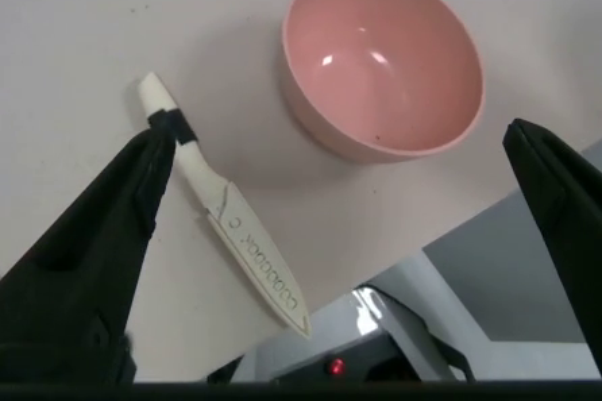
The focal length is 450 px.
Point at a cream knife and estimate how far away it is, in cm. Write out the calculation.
Location: (236, 224)
Opposite edges: (140, 84), (310, 331)
Apparent span = √((310 − 140)² + (331 − 84)²) = 300 px
Real span ≈ 19.8 cm
Depth = focal length × real span ÷ apparent span = 450 × 19.8 ÷ 300 = 29.7 cm
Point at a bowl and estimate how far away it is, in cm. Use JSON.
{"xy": [384, 83], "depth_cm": 36.6}
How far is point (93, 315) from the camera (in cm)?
8.1
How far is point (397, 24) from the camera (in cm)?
35.2
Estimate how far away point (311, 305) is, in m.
0.293
